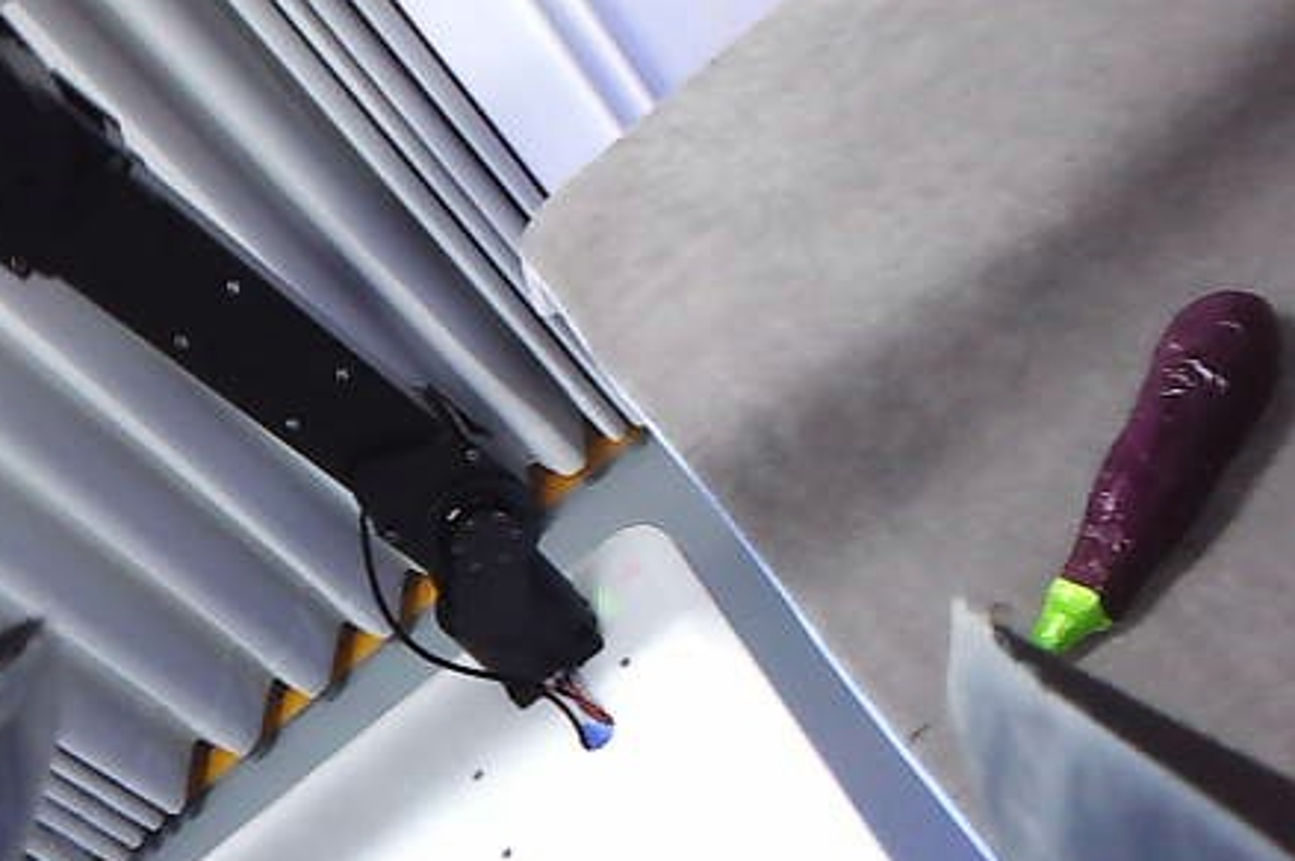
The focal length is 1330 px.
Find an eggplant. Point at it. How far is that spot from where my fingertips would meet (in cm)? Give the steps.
Where the fingertips would meet: at (520, 649), depth ≈ 13.4 cm
Eggplant: at (1210, 381), depth ≈ 51.1 cm
Forward = object depth − fingertip depth = 51.1 − 13.4 = 37.7 cm
Right of the fingertips ≈ 26.4 cm
Down from the fingertips ≈ -3.0 cm
Straight-line distance = √(forward² + right² + down²) = √(37.7² + 26.4² + (-3.0)²) = 46.1 cm
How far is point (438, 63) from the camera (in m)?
1.582
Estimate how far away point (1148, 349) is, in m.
0.577
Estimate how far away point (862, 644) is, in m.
0.567
